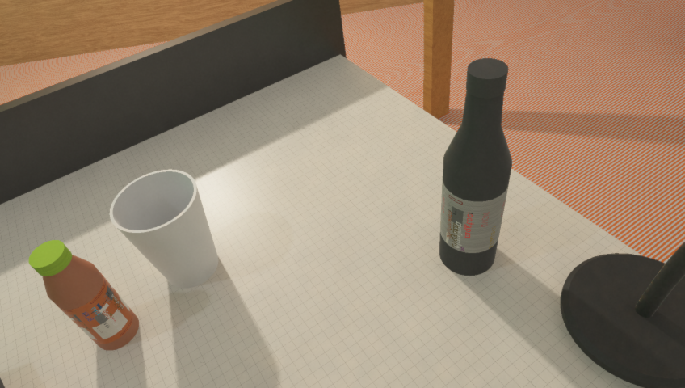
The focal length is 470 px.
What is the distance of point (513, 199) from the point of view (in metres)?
0.568

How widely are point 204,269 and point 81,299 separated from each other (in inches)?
5.03

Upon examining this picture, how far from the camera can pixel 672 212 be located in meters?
1.380

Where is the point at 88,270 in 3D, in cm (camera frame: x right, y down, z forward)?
(-23.4, 7.0, 43.3)

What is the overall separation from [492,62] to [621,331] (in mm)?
267

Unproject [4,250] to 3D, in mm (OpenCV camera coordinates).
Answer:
(-438, 74, 609)

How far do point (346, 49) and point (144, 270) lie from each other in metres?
1.914

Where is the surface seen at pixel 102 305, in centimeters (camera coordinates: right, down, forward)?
(-22.9, 10.7, 44.9)

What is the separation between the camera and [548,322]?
45.3 centimetres

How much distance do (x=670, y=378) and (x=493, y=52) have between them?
1.930 m

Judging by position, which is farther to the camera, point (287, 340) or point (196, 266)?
point (196, 266)

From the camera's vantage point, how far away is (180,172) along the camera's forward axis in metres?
0.497

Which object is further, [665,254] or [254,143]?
[665,254]

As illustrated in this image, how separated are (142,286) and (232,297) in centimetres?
11.2

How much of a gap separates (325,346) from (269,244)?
5.98 inches

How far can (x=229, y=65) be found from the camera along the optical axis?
0.752 m

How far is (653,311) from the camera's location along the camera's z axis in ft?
1.373

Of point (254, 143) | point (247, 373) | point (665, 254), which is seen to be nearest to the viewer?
point (247, 373)

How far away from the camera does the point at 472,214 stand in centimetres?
43.1

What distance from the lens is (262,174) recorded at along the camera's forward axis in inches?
25.76

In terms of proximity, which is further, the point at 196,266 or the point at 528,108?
the point at 528,108

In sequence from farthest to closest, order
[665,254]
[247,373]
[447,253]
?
[665,254] → [447,253] → [247,373]

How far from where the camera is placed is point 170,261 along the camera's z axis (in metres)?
0.486
